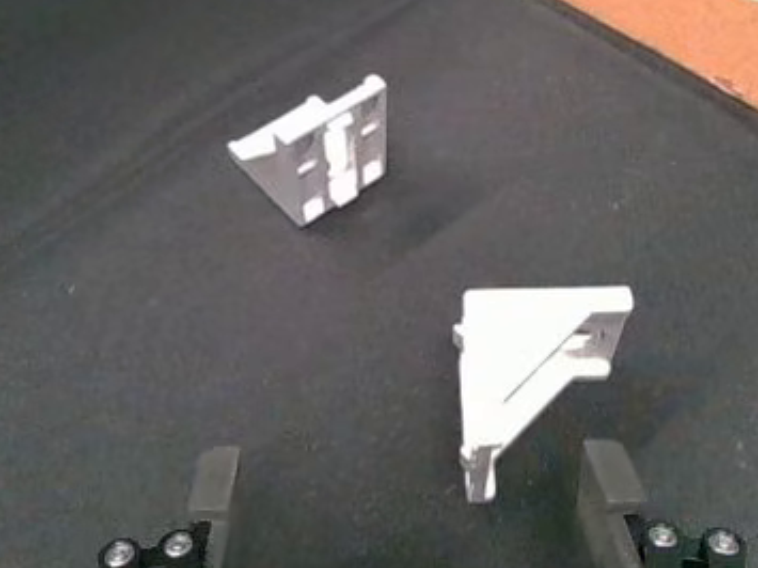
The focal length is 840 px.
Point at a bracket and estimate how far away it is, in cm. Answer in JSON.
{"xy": [314, 156], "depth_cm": 23.6}
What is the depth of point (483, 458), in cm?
18.4
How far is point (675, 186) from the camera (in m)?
0.261
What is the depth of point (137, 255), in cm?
25.4
